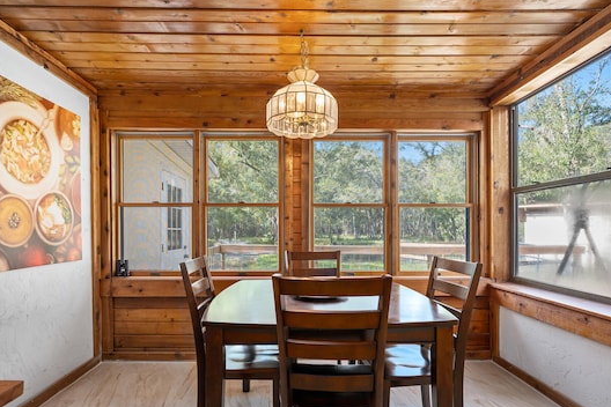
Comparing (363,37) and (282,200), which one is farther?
(282,200)

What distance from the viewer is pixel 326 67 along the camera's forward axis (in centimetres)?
295

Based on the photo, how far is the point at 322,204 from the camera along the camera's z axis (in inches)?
138

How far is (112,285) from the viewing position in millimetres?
3221

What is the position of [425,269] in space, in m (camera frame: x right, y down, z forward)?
(1.15, 0.64, 3.52)

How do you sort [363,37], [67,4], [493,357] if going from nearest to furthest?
[67,4]
[363,37]
[493,357]

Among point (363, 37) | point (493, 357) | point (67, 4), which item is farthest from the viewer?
point (493, 357)

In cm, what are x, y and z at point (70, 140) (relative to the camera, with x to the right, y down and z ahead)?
(-188, -50, 286)

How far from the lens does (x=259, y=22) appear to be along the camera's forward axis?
7.49 ft

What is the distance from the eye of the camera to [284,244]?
3430 millimetres

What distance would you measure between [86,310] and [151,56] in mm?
2152

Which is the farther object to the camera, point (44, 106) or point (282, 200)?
point (282, 200)

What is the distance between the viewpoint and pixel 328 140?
11.6ft

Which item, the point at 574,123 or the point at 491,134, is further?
the point at 491,134

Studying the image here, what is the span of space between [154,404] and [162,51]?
251 centimetres

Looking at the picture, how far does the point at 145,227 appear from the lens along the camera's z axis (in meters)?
3.43

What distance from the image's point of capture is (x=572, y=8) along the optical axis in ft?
7.28

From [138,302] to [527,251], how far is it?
11.4ft

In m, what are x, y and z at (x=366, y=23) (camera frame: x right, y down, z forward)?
(0.38, -1.12, 2.32)

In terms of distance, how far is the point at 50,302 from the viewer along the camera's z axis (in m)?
2.55

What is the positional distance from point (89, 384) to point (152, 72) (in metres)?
2.55

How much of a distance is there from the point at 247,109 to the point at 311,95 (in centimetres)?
155

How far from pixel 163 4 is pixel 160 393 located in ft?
8.55
